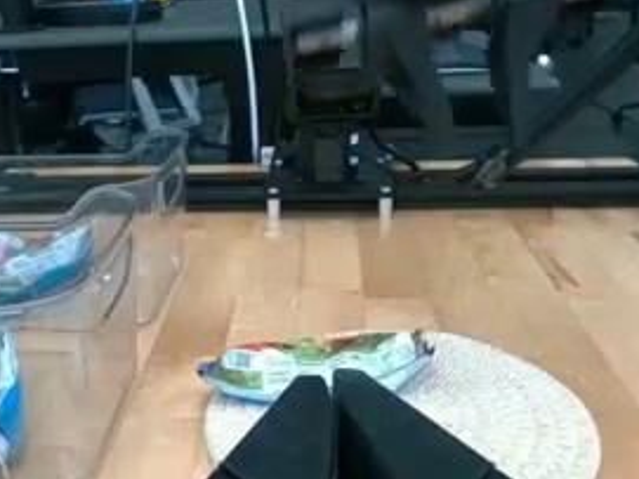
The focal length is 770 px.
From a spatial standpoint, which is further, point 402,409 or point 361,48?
point 361,48

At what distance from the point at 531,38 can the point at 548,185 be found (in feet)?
1.23

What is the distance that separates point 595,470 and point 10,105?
3.244ft

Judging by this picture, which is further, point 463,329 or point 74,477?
point 463,329

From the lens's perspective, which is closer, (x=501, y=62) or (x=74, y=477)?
(x=74, y=477)

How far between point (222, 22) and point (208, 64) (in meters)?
0.09

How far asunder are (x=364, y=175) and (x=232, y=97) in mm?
346

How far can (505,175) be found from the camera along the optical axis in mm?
799

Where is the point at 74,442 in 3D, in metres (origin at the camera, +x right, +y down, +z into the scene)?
(-0.125, 0.103, 0.371)

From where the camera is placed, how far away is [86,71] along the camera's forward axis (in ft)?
3.46

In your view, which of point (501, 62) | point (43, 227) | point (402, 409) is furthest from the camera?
point (43, 227)

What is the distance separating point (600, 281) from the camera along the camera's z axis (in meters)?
0.60

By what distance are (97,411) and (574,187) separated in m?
0.55

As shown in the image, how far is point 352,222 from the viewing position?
2.395ft

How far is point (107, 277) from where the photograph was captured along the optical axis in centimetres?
38.3

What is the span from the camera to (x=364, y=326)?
53.0 centimetres

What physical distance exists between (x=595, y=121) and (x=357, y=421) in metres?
0.79

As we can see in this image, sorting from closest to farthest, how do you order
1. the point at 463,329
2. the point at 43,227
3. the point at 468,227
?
1. the point at 463,329
2. the point at 43,227
3. the point at 468,227

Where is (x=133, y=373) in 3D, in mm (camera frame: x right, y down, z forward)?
(-117, 84, 464)

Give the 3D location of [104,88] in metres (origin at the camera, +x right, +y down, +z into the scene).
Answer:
(-0.319, -0.223, 1.107)

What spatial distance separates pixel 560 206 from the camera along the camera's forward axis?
772 millimetres

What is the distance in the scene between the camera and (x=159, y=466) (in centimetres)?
38.0

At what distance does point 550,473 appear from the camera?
0.38m
